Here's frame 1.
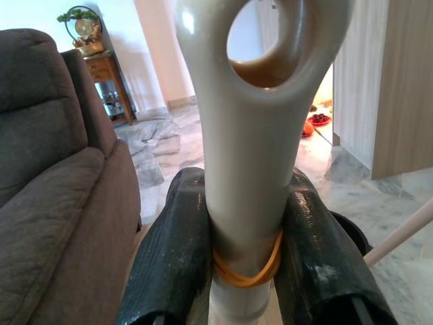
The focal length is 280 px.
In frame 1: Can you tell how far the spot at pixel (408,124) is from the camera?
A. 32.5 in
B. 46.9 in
B. 46.9 in
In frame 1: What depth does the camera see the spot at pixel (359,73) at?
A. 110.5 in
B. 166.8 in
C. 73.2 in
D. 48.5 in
D. 48.5 in
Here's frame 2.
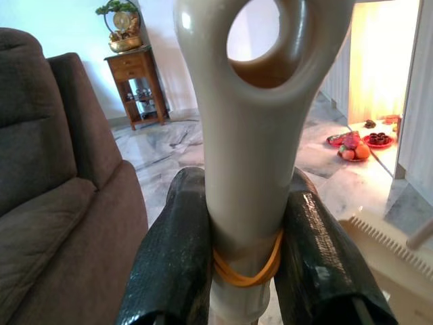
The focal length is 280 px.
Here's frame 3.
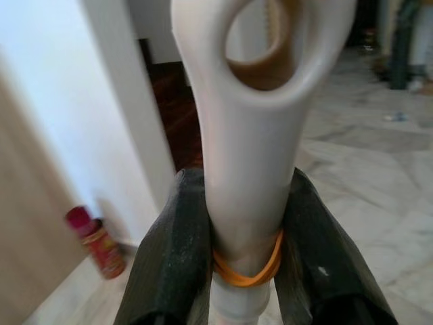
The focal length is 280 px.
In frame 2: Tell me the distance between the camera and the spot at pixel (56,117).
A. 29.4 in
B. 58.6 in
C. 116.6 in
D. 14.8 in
A. 29.4 in
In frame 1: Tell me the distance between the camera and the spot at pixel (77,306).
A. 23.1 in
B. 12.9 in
A. 23.1 in
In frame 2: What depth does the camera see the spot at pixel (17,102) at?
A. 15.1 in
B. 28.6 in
B. 28.6 in
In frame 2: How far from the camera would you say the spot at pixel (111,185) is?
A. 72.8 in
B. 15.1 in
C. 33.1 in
C. 33.1 in
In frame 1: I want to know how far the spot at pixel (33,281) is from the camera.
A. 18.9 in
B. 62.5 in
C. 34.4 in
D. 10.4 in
A. 18.9 in
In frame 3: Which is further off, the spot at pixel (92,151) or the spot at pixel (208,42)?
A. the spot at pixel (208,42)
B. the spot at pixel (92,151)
B. the spot at pixel (92,151)
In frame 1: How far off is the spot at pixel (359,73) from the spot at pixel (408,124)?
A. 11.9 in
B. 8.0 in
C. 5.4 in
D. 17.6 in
A. 11.9 in
